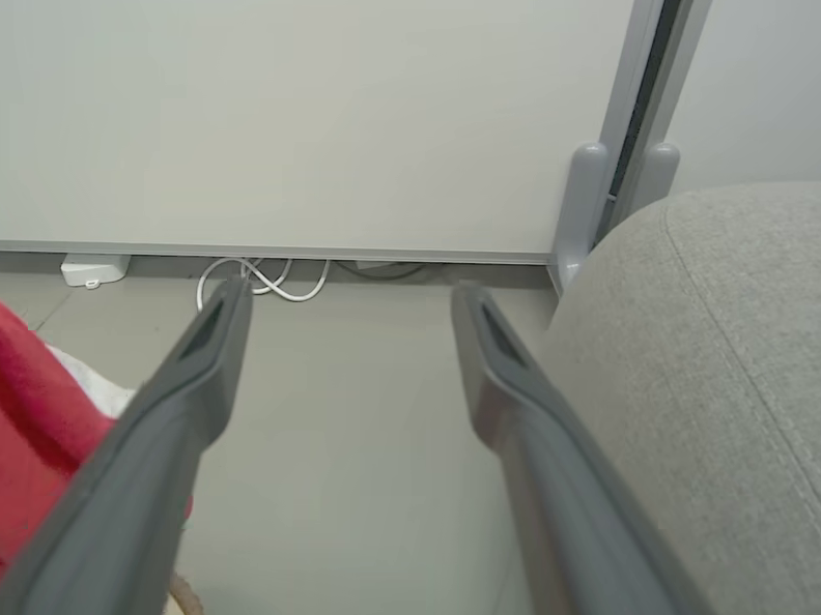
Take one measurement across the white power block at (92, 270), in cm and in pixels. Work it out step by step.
Actual size ~ 9.7 cm
Endpoints: (61, 270), (125, 272)
Apparent size = sqrt((125 - 61)**2 + (272 - 270)**2) = 64 px
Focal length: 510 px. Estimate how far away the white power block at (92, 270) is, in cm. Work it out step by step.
Distance = focal length * actual size / apparent size = 510 * 9.7 / 64 = 77.3 cm
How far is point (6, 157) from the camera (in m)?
0.679
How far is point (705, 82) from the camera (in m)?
0.527
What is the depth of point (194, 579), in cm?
45.8
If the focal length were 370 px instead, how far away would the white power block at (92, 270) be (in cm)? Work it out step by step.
Distance = focal length * actual size / apparent size = 370 * 9.7 / 64 = 56.1 cm
